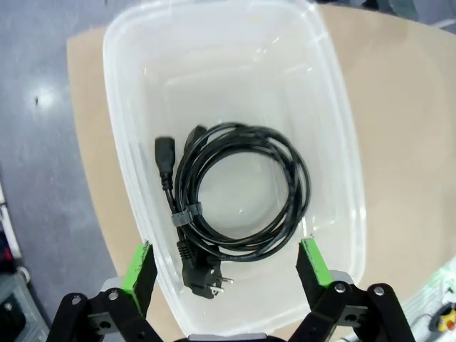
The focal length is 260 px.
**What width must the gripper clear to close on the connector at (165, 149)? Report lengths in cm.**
1.9 cm

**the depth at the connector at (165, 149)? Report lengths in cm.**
26.9 cm

